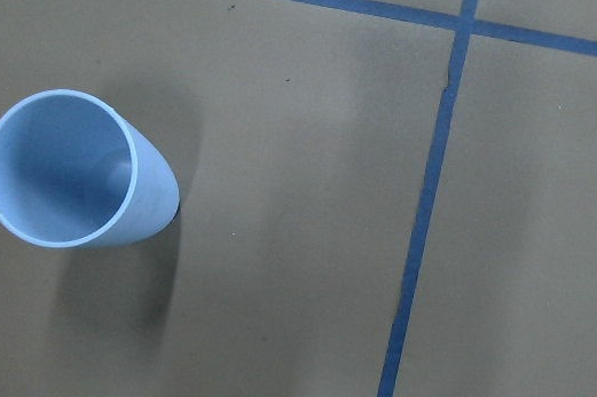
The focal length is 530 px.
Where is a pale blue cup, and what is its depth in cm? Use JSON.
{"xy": [73, 179], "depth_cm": 33.7}
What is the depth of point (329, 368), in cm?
35.3
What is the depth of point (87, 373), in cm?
36.2
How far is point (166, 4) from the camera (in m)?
0.37
